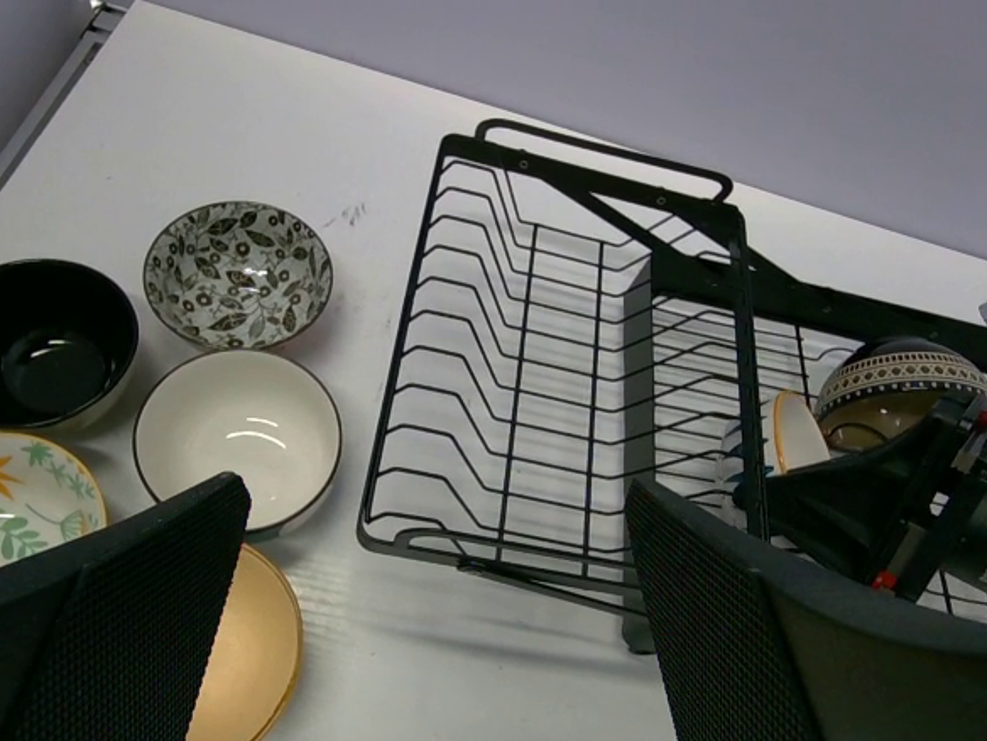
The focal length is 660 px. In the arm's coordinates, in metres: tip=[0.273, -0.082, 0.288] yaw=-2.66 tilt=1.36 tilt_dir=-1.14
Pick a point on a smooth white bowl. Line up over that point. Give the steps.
Smooth white bowl: at (247, 413)
Where the gripper would land: (349, 648)
Error right in the picture ≈ -0.079 m
Error up in the picture ≈ 0.135 m
Picture right, in the arm's axes = (cos(yaw), sin(yaw)) = (cos(-2.66), sin(-2.66)) = (-0.886, -0.463)
Picture up, in the arm's axes = (-sin(yaw), cos(yaw)) = (0.463, -0.886)
Move = error right × picture right + error up × picture up = -0.079 × (-0.886, -0.463) + 0.135 × (0.463, -0.886) = (0.132, -0.083) m
Goal = tip + move = (0.273, -0.082) + (0.132, -0.083) = (0.405, -0.165) m
Length of the move = √(0.132² + (-0.083)²) = 0.156 m
Lined up to begin with (within 0.02 m)? 0.156 ≥ 0.02, so no
